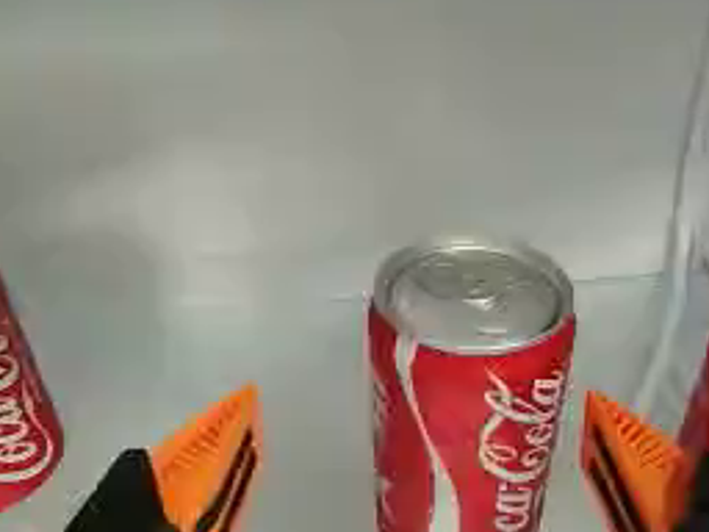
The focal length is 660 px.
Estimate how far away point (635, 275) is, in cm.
39.8
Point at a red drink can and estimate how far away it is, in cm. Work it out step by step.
Location: (472, 311)
Endpoints: (375, 411), (560, 411)
Apparent size = 560 − 375 = 185 px
Actual size ≈ 5.2 cm
Depth = focal length × actual size ÷ apparent size = 660 × 5.2 ÷ 185 = 18.6 cm
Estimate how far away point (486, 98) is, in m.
0.326
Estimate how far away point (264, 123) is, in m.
0.316
